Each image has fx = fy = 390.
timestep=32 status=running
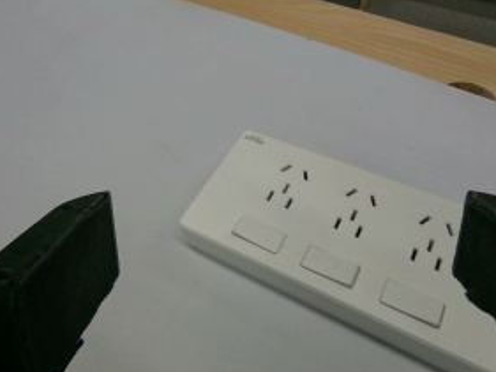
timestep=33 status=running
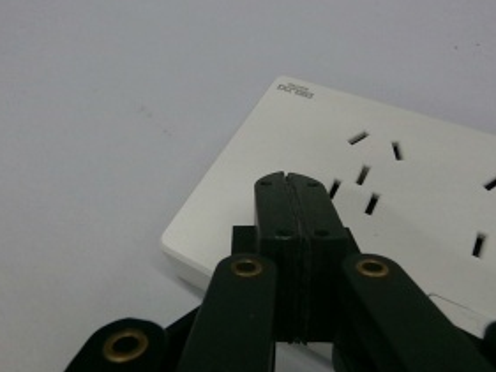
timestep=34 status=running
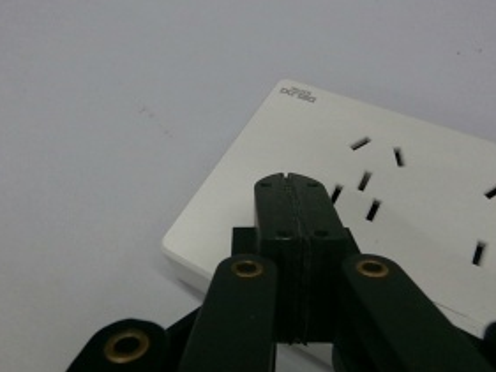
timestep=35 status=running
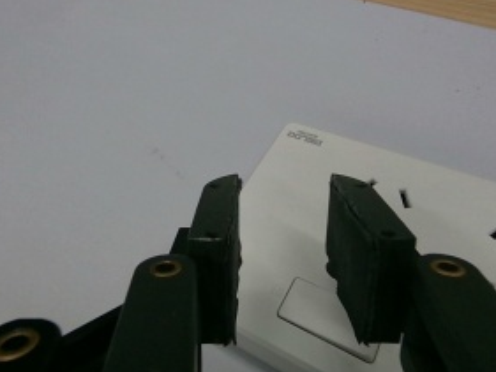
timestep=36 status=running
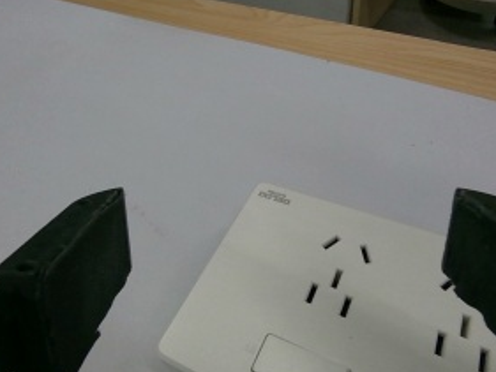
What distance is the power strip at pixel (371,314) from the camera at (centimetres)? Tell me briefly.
13.2 cm or so.
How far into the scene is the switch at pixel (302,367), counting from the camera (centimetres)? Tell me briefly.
12.3 cm.
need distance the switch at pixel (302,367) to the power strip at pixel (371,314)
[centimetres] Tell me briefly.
Roughly 3.0 cm in a straight line.
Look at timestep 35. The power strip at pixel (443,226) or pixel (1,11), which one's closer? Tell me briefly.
It's the power strip at pixel (443,226).
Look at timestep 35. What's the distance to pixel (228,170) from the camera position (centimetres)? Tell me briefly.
Maybe 18.4 cm.
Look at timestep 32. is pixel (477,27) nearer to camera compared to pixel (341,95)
nope
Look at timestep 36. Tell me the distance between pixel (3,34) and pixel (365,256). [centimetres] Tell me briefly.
approx 40.8 cm
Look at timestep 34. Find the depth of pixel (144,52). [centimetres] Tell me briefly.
21.6 cm or so.
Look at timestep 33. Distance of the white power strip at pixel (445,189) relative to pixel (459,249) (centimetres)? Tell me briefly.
It comes to 2.0 cm.
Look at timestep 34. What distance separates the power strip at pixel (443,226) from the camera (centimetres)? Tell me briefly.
The depth is 11.3 cm.
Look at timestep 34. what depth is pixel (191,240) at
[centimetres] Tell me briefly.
About 12.1 cm from the camera.
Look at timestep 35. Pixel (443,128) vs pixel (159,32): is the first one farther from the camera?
nope
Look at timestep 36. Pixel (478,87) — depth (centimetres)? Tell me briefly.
Roughly 27.9 cm.
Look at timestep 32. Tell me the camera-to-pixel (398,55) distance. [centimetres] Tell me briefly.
The camera is 37.2 cm from pixel (398,55).
